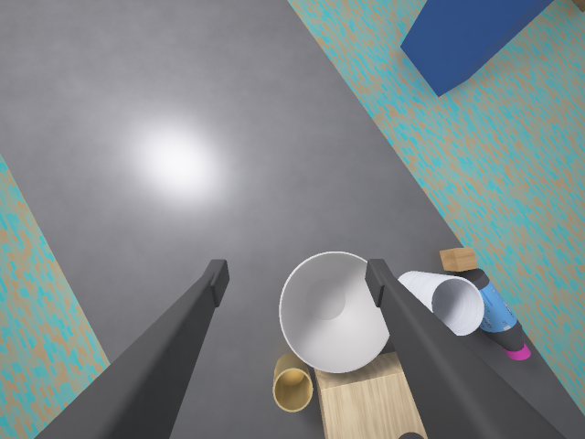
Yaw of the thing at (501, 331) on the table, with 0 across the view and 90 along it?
~58°

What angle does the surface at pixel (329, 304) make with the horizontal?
~0°

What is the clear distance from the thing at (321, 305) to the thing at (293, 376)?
~0.7 inches

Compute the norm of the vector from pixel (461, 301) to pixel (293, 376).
~11.0 inches

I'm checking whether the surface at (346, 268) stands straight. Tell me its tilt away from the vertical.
~38°

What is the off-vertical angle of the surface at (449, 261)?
~0°

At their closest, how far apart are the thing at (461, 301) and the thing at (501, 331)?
~0.7 inches

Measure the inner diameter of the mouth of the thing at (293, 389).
~1.9 inches

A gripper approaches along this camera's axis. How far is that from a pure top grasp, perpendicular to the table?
~9°

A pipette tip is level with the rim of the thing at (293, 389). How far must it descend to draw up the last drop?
~2.1 inches

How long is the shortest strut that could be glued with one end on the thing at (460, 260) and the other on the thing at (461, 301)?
~1.2 inches

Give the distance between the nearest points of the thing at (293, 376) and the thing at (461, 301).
~5.7 inches

